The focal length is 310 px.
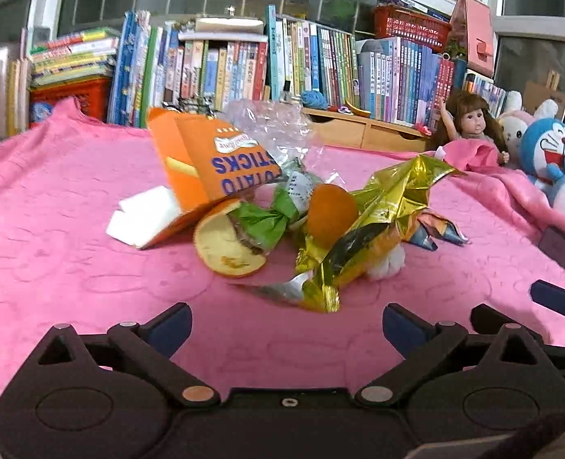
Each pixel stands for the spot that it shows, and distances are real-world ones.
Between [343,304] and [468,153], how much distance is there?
553 mm

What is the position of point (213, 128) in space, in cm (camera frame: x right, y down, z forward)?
(-5.6, -8.2, 23.4)

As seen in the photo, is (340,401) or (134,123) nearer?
(340,401)

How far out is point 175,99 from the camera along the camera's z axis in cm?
62.4

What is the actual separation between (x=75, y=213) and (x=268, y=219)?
21.3 centimetres

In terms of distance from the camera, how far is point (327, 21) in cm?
79.8

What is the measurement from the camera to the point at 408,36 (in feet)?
2.057

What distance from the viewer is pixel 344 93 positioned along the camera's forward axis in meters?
0.703

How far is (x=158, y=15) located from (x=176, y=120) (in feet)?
2.763

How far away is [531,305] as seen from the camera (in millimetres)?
235

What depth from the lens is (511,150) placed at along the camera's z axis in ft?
1.842

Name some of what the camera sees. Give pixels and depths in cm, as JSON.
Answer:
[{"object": "box", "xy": [206, 167], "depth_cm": 21.5}]

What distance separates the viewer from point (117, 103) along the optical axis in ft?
1.884

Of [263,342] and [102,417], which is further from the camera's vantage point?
[263,342]

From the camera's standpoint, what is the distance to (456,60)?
63.3 centimetres

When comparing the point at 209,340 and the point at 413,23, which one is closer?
the point at 209,340

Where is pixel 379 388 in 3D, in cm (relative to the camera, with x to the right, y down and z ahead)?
(2.2, 3.6, 6.0)

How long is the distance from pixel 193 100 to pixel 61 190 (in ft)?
1.368
